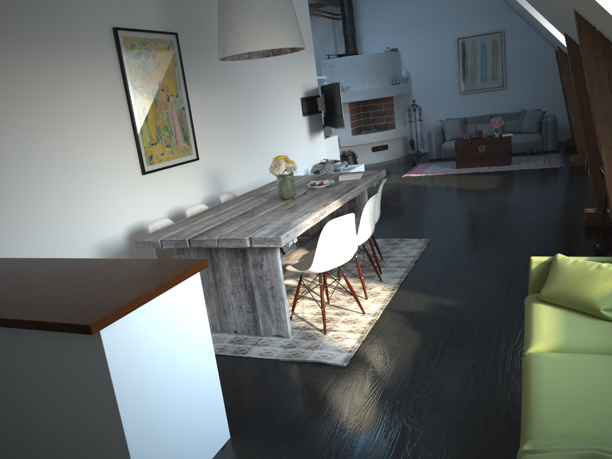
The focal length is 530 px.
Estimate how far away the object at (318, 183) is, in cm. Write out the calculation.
Edge pixels: (308, 184), (329, 183)
Physical span ≈ 20.4 cm
Span in the image = √((329 - 308)² + (184 - 183)²) = 21 px
Depth = focal length × physical span / span in the image = 530 × 20.4 / 21 = 514.9 cm
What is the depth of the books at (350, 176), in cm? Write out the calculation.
Edge pixels: (338, 177), (363, 174)
Physical span ≈ 23.4 cm
Span in the image = √((363 - 338)² + (177 - 174)²) = 25 px
Depth = focal length × physical span / span in the image = 530 × 23.4 / 25 = 496.1 cm
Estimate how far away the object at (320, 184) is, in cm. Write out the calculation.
Edge pixels: (307, 185), (333, 183)
Physical span ≈ 23.3 cm
Span in the image = √((333 - 307)² + (185 - 183)²) = 26 px
Depth = focal length × physical span / span in the image = 530 × 23.3 / 26 = 475.0 cm
